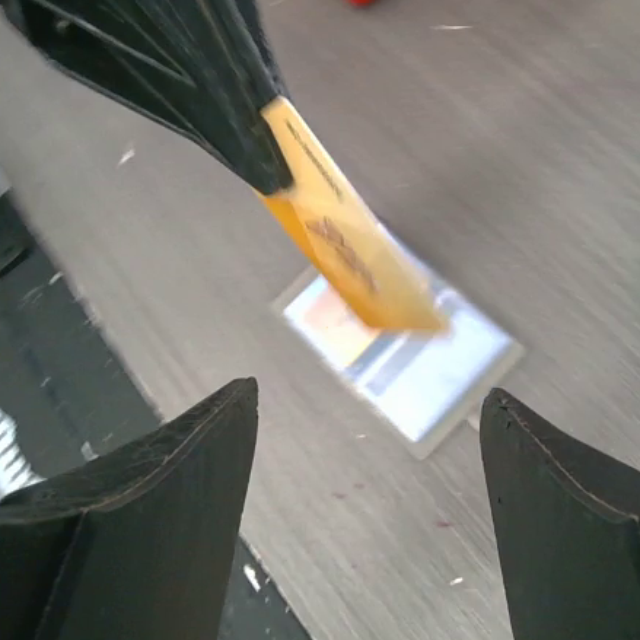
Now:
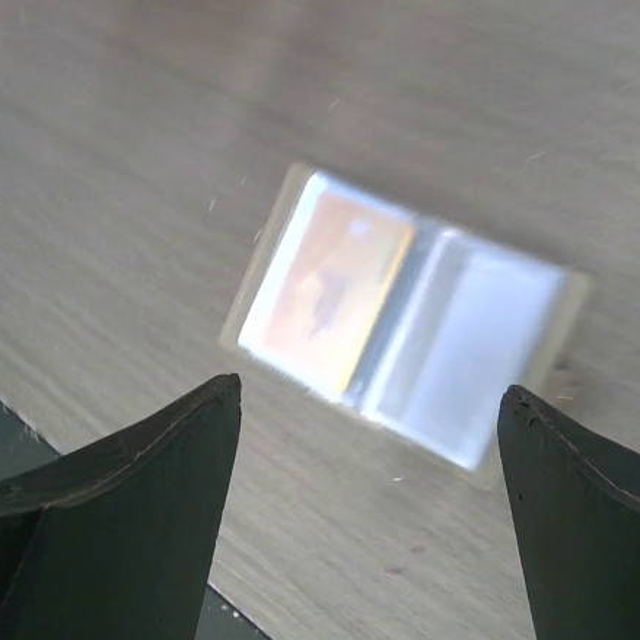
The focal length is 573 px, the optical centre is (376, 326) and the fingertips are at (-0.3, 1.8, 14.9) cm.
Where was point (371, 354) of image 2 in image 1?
[373, 349]
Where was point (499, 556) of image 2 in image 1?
[412, 505]
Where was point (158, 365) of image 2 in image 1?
[215, 306]
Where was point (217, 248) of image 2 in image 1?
[290, 247]
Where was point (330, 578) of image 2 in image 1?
[290, 489]
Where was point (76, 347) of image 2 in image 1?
[155, 273]
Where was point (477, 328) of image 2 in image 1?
[447, 356]
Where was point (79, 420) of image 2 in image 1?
[137, 325]
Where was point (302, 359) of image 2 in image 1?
[325, 337]
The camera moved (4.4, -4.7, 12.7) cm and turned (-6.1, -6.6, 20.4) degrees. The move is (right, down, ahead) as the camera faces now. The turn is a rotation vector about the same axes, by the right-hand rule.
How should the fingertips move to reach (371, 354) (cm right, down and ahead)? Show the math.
In image 1: (373, 349)
Lens distortion: small
With the camera's turn undone = (373, 349) rotated by (6.1, 6.6, -20.4) degrees = (435, 277)
Parallax in y = 277 - 354 = -77 px
Pixels from centre = 277 - 326 = -49 px
Depth = (focal length × move down - pixels from centre × move ahead) / parallax = (573 × (-4.7) - (-49) × 12.7) / (-77) = (-2693.1 - (-622.3)) / (-77) = -2070.8 / (-77) = 26.9 cm
Right of the camera = (x - centre x) × depth / focal length = (371 - 376) × 26.9 / 573 = -0.2 cm
Down from the camera = (y - centre y) × depth / focal length = (354 - 326) × 26.9 / 573 = 1.3 cm
From the fingertips = (right, down, depth) - fingertips = (-0.2, 1.3, 26.9) - (-0.3, 1.8, 14.9) = (0.1, -0.5, 12.0) cm
Between the fingers? no
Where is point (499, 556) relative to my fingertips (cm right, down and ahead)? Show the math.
In image 1: (412, 505)
Lens distortion: small
With the camera's turn undone = (412, 505) rotated by (6.1, 6.6, -20.4) degrees = (526, 409)
Parallax in y = 409 - 556 = -147 px
Pixels from centre = 409 - 326 = 83 px
Depth = (focal length × move down - pixels from centre × move ahead) / parallax = (573 × (-4.7) - 83 × 12.7) / (-147) = (-2693.1 - 1054.1) / (-147) = -3747.2 / (-147) = 25.5 cm
Right of the camera = (x - centre x) × depth / focal length = (499 - 376) × 25.5 / 573 = 5.5 cm
Down from the camera = (y - centre y) × depth / focal length = (556 - 326) × 25.5 / 573 = 10.2 cm
From the fingertips = (right, down, depth) - fingertips = (5.5, 10.2, 25.5) - (-0.3, 1.8, 14.9) = (5.8, 8.4, 10.6) cm
Between the fingers? no
